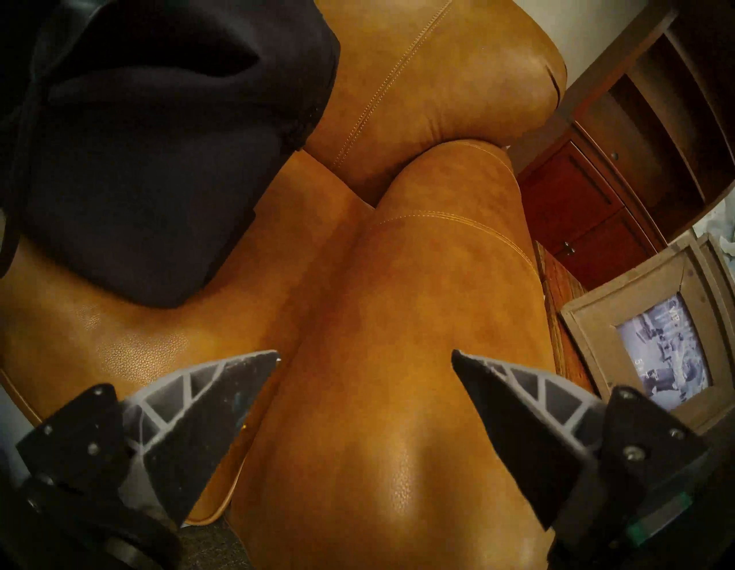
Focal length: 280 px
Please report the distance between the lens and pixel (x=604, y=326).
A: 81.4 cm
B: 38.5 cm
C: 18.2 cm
B: 38.5 cm
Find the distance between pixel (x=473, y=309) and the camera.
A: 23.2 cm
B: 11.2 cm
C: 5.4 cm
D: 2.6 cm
A: 23.2 cm
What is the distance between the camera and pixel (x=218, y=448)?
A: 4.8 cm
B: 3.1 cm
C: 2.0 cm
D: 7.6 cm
D: 7.6 cm
